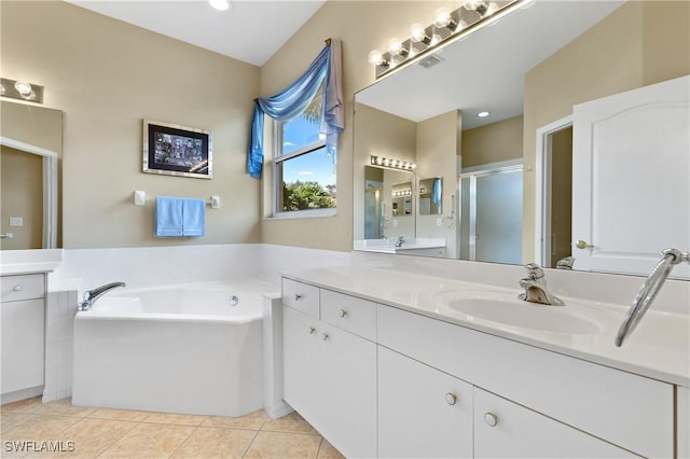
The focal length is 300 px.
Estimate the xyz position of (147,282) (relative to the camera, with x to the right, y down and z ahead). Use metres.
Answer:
(-1.63, 0.44, 2.51)

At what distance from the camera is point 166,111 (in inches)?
102

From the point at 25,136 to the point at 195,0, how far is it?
1.52 meters

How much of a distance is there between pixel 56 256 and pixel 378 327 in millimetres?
2451

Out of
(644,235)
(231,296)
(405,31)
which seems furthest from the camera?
(231,296)

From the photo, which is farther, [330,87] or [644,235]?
[330,87]

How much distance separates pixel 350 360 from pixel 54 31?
3031mm

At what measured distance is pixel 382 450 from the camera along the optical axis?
1106mm

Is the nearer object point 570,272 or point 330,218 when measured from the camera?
point 570,272

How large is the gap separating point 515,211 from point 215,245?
98.6 inches

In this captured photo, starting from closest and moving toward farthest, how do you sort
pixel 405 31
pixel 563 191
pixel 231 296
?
pixel 563 191
pixel 405 31
pixel 231 296

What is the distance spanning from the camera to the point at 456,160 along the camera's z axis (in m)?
1.47

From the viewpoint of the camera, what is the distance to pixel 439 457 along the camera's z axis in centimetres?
92

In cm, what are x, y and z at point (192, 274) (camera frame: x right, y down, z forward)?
(-136, 40, 271)

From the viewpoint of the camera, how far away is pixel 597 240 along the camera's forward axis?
1.03 metres

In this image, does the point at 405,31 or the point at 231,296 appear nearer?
the point at 405,31

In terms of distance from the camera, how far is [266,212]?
122 inches

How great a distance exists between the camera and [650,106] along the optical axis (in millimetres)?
927

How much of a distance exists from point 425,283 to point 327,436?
0.81m

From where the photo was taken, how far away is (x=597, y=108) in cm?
103

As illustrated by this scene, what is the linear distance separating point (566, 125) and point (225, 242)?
2705 millimetres

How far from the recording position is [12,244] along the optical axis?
2.05 m

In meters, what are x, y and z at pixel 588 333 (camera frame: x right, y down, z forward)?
(0.68, 0.29, 0.85)
